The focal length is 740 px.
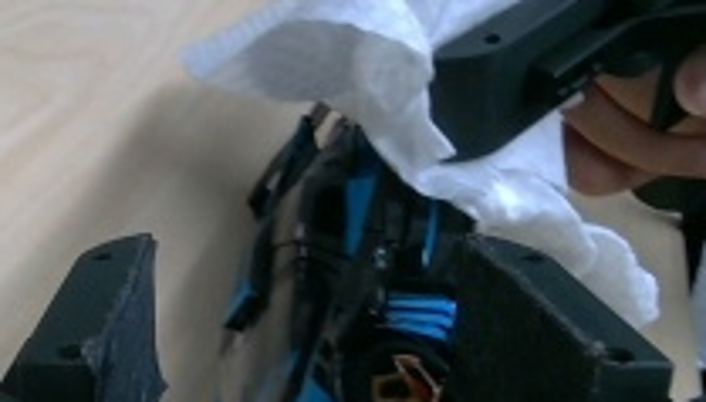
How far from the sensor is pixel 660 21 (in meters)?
0.149

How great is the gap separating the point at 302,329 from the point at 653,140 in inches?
5.39

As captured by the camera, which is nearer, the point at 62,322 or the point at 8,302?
the point at 62,322

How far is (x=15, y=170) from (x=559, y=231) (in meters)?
0.133

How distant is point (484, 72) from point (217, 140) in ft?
0.397

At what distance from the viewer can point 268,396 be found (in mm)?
126

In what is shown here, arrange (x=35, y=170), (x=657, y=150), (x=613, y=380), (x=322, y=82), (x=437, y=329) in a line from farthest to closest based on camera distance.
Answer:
(x=657, y=150)
(x=35, y=170)
(x=322, y=82)
(x=437, y=329)
(x=613, y=380)

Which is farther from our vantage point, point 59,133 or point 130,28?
point 130,28

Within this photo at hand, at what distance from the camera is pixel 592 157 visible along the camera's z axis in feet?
0.744

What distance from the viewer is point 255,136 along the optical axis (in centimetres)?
24.3

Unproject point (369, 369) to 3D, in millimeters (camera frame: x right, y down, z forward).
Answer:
(2, 23, 98)

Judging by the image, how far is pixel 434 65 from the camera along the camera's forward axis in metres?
0.130

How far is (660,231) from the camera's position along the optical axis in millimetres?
333

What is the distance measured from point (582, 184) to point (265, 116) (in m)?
0.103

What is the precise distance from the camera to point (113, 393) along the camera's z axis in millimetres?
73

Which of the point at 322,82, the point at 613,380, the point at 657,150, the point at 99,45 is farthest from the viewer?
the point at 99,45

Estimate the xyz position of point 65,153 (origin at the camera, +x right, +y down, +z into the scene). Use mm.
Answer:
(-80, -13, 196)

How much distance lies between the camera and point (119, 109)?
0.722 feet

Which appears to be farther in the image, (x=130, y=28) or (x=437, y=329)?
(x=130, y=28)

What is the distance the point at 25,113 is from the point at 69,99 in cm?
1.6

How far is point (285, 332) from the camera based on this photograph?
0.426 feet

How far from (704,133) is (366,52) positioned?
5.10 inches

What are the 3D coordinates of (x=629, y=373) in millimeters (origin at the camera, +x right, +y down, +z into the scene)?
(25, 16, 70)
